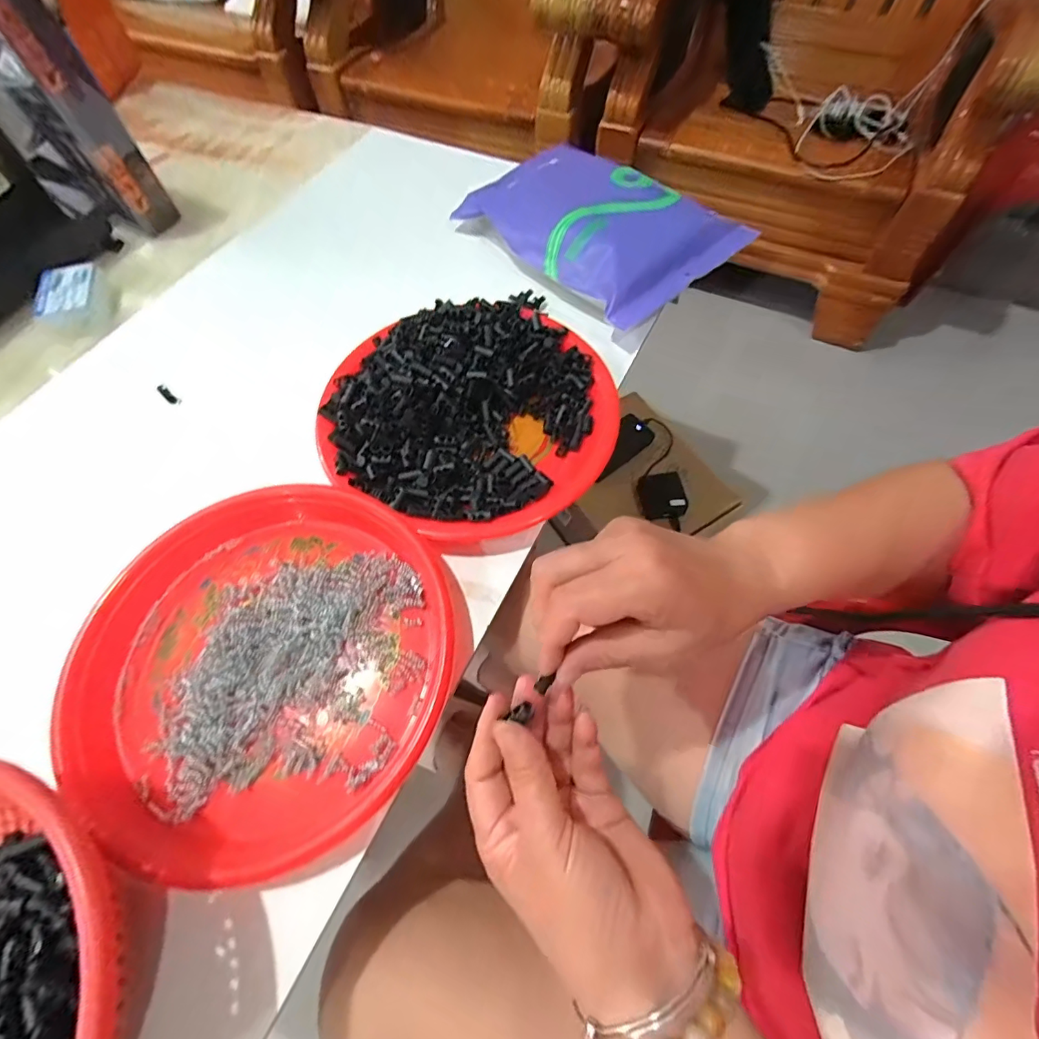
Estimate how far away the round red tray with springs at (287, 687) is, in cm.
33.9
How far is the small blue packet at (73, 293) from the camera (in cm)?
55.6
